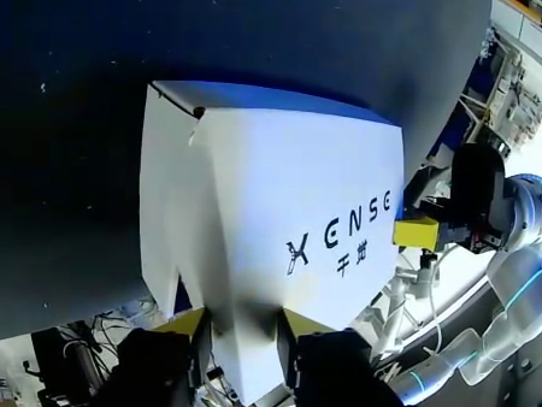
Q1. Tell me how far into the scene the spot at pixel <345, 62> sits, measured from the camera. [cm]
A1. 15.9 centimetres.

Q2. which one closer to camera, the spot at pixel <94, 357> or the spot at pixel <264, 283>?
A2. The spot at pixel <264, 283>.

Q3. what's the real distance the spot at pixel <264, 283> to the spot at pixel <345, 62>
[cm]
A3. 15.8 centimetres.

